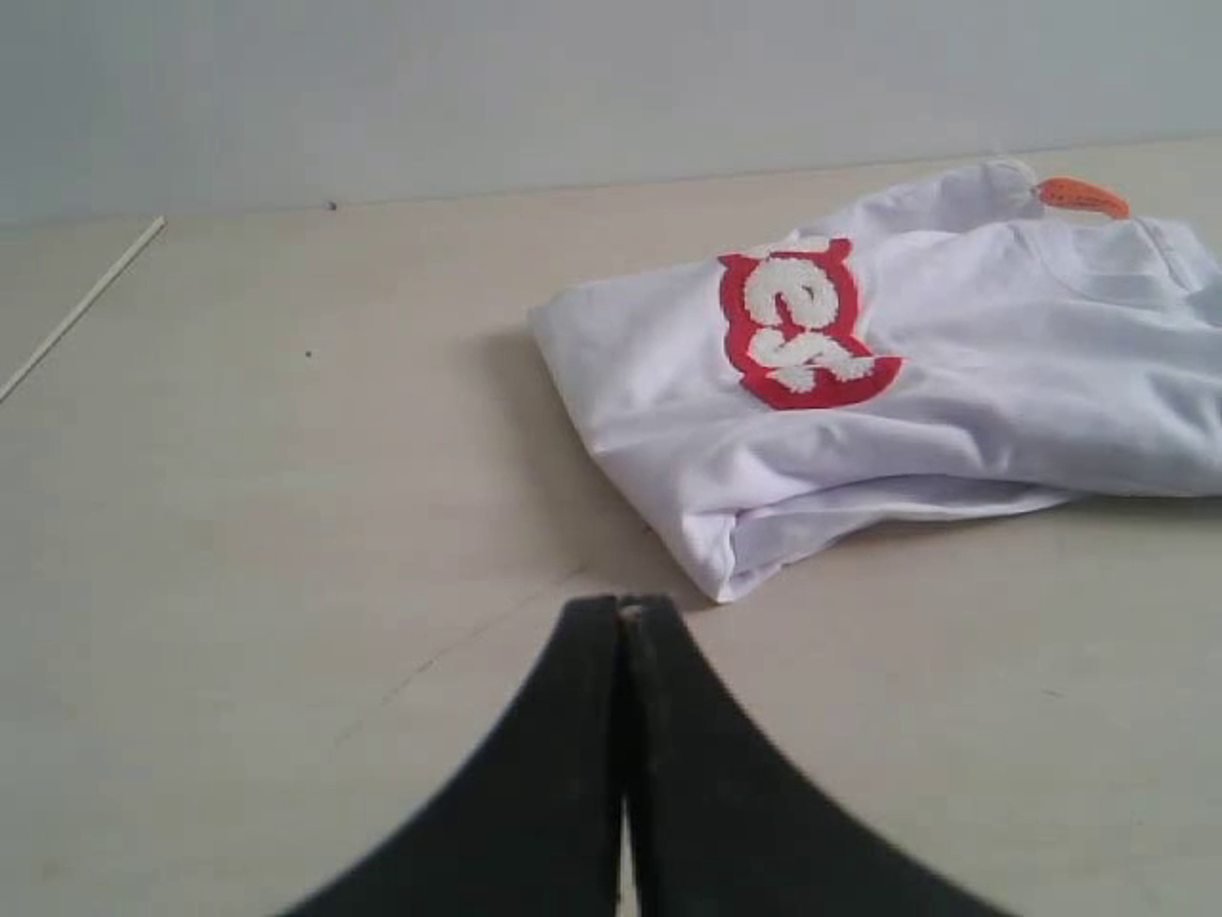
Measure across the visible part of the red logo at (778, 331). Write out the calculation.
True size ≈ 6.8 cm
Endpoints: (726, 342), (857, 315)
Size in pixels = √((857 − 726)² + (342 − 315)²) = 134 px
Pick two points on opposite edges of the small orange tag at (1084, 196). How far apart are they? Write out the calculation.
True size ≈ 4.8 cm
Endpoints: (1037, 187), (1127, 205)
Size in pixels = √((1127 − 1037)² + (205 − 187)²) = 92 px
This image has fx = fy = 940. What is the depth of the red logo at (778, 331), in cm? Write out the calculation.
Depth = focal length × true size / size in pixels = 940 × 6.8 / 134 = 47.7 cm
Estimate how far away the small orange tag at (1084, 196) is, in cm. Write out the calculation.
Depth = focal length × true size / size in pixels = 940 × 4.8 / 92 = 49.0 cm
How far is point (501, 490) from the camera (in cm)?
40.9
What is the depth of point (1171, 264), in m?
0.466
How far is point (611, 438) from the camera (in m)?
0.397
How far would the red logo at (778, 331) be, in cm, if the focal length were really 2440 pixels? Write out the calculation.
Depth = focal length × true size / size in pixels = 2440 × 6.8 / 134 = 123.8 cm
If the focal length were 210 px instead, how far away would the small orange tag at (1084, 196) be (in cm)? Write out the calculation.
Depth = focal length × true size / size in pixels = 210 × 4.8 / 92 = 11.0 cm
